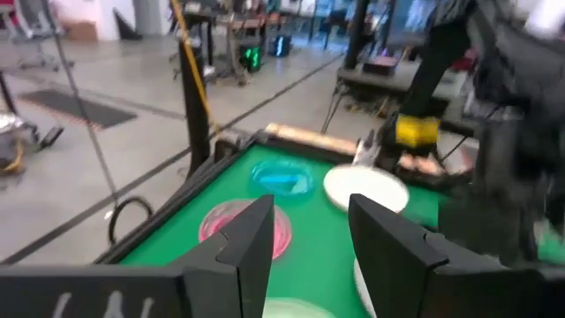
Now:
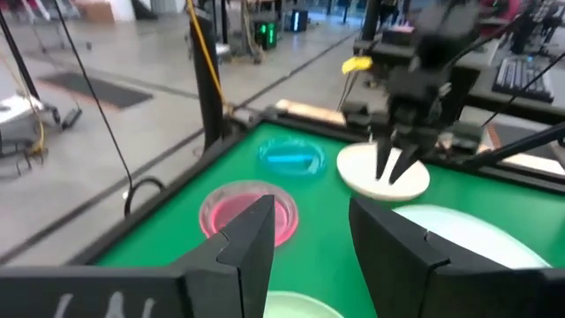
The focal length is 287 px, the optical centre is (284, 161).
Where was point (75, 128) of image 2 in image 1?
[55, 146]
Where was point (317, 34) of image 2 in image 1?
[299, 59]
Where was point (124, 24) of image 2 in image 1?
[108, 43]
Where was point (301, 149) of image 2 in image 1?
[291, 170]
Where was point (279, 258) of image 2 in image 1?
[276, 268]
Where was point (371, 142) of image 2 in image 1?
[355, 163]
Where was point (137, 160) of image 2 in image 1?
[122, 179]
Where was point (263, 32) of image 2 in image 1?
[248, 56]
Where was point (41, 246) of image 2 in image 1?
hidden
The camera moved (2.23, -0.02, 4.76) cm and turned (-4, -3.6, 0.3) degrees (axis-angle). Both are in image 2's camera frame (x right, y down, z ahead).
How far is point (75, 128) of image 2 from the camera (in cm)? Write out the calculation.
Same point in image 1: (55, 146)
Lens distortion: small
With the camera's turn undone = (55, 146) rotated by (4, 3.6, -0.3) degrees = (82, 128)
Parallax in x = 82 − 75 = 7 px, too small to triangulate
Estimated depth ≈ 247.4 cm
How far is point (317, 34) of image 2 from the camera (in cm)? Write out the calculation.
Same point in image 1: (299, 59)
Lens distortion: small
With the camera's turn undone = (299, 59) rotated by (4, 3.6, -0.3) degrees = (317, 35)
Parallax in y = 35 − 34 = 1 px, too small to triangulate
Estimated depth ≈ 598.2 cm
